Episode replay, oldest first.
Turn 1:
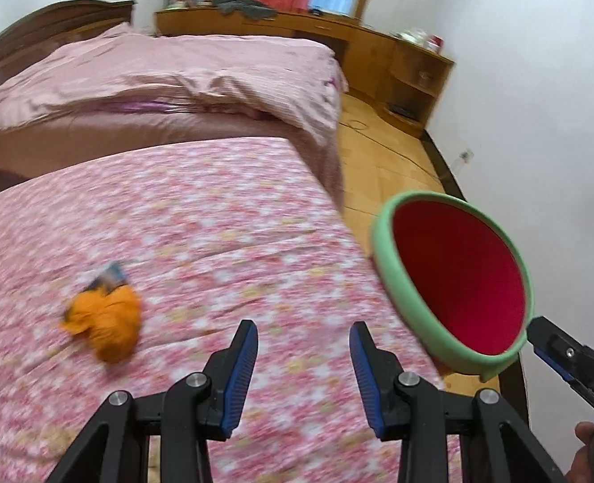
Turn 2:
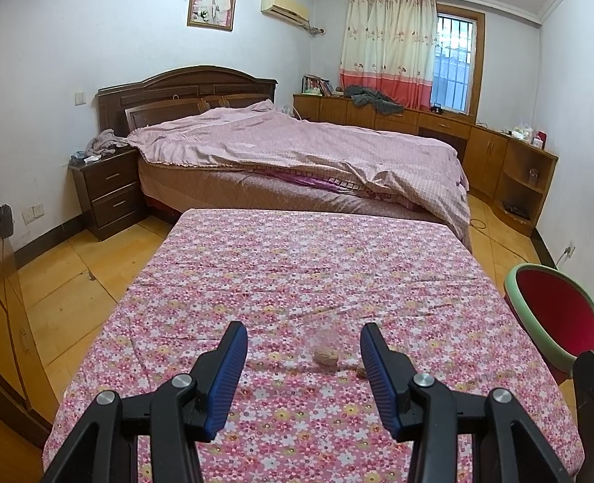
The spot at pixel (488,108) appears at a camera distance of 244.6 cm.
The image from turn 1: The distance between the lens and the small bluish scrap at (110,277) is 18.7 cm.
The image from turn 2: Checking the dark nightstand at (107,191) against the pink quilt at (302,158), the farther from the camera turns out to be the dark nightstand.
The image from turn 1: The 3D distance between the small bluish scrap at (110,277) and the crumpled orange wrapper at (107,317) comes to 4.8 cm.
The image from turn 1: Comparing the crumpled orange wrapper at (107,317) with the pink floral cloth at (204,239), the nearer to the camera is the crumpled orange wrapper.
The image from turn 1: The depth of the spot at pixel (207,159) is 33.6 cm.
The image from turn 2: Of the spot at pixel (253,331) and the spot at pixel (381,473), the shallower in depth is the spot at pixel (381,473).
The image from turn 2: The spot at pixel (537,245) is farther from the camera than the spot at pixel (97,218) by 21.9 cm.
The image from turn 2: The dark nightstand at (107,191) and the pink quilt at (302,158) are 126.7 cm apart.
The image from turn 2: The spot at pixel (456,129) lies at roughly 254.3 cm from the camera.
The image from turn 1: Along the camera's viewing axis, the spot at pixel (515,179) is 95.5 cm out.
